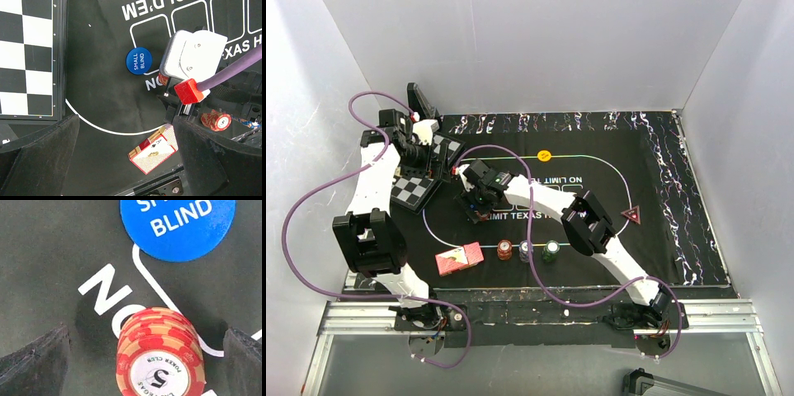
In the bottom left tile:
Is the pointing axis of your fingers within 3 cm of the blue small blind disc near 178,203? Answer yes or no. no
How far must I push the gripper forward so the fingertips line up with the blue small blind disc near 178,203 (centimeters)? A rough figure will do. about 4 cm
